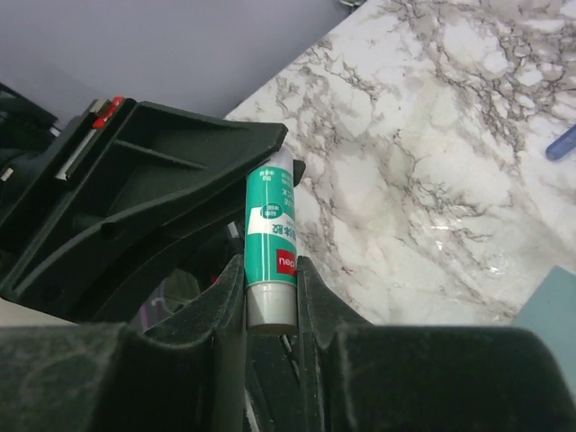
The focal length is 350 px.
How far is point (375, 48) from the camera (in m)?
0.507
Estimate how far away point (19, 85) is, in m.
0.505
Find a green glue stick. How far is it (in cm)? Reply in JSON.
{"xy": [271, 227], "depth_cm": 12.4}
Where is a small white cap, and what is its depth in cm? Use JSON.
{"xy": [273, 310], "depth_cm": 11.0}
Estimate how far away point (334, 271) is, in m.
0.405
